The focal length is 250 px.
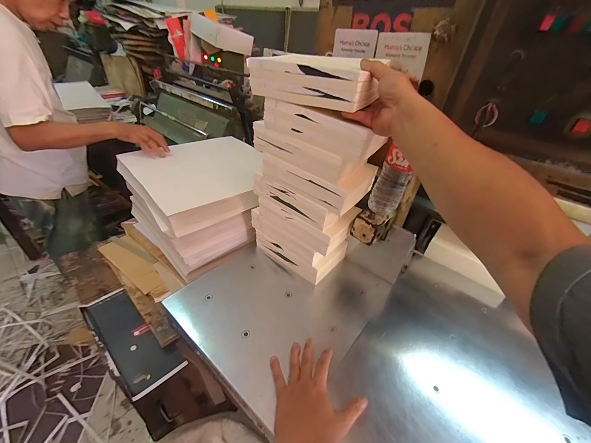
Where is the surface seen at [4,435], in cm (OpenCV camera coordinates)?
(-106.4, 78.2, 91.6)

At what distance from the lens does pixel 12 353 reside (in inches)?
43.03

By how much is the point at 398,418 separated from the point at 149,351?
1.783 ft

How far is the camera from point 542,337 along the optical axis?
0.718ft

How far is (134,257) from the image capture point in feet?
2.477

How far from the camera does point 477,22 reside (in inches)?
14.49

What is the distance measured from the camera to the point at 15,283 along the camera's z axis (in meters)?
1.356

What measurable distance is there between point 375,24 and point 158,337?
821mm

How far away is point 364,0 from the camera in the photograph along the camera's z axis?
0.474 meters

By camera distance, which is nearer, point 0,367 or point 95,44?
point 0,367

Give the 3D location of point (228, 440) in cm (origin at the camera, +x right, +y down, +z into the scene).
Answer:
(-16.7, 54.1, 62.0)

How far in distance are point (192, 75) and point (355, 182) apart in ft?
4.242

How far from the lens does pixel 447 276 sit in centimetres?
72.6

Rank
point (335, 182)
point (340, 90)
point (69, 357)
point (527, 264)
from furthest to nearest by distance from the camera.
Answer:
point (69, 357), point (335, 182), point (340, 90), point (527, 264)

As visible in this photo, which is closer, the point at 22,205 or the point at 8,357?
the point at 22,205

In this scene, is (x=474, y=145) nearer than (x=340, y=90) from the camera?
Yes

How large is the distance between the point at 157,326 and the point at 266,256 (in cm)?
31.7

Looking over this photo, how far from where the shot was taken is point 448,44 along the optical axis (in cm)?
42.2

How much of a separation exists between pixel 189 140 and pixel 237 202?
2.655ft

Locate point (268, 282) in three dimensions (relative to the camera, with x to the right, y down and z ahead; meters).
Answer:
(-0.069, 0.154, 0.633)

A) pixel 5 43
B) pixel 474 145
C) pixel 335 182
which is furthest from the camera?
pixel 5 43

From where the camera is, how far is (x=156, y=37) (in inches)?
52.82

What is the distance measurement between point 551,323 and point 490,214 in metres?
0.107
